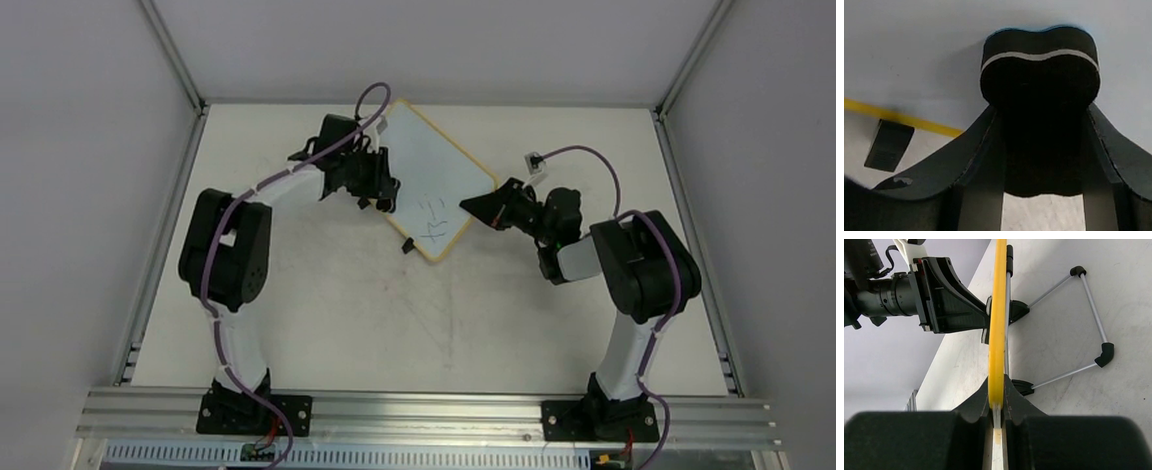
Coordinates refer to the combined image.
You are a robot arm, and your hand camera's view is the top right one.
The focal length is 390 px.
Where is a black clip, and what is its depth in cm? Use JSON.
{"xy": [888, 145], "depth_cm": 15.9}
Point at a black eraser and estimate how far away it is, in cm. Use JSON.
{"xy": [1040, 65], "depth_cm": 11.6}
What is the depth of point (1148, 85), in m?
0.159
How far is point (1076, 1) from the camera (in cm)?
12.8
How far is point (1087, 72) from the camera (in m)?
0.117
